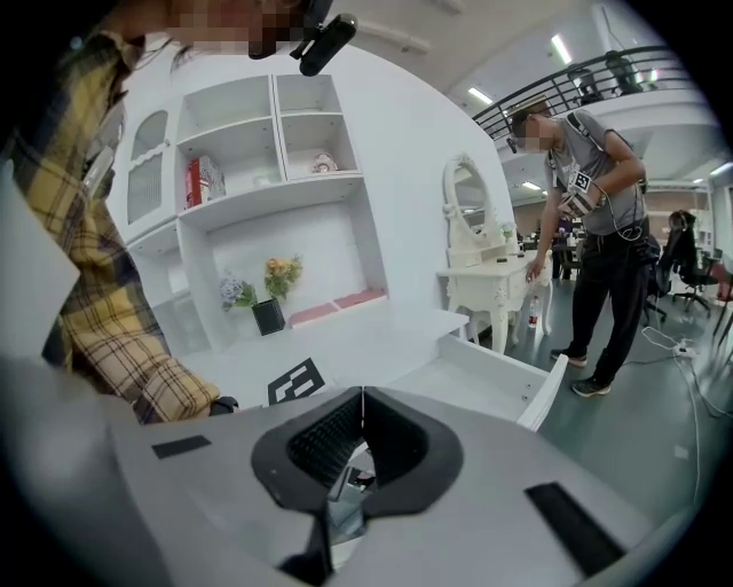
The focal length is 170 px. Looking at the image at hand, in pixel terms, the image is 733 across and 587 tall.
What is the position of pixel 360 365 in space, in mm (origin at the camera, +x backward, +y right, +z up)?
(-323, -11, -126)

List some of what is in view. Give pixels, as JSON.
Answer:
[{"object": "shelves", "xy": [274, 150]}]

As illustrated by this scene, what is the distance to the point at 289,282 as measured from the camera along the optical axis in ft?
2.13

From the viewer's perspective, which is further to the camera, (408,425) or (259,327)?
(259,327)

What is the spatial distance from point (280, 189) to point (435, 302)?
3.494 ft

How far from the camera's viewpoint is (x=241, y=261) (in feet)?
2.21

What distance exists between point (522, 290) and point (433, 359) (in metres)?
0.81

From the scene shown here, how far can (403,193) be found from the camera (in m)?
0.93

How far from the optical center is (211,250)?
60.6cm

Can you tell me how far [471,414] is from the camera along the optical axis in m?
0.06

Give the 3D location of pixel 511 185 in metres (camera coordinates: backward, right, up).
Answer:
(-2.864, 3.379, 2.669)

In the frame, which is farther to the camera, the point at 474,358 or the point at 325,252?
the point at 325,252

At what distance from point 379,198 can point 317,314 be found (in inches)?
27.73

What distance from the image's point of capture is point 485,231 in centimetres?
115.2

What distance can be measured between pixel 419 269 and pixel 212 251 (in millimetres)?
1108

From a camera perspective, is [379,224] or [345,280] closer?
[379,224]

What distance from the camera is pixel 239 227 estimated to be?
64.8cm

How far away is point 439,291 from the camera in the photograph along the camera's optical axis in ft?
3.68
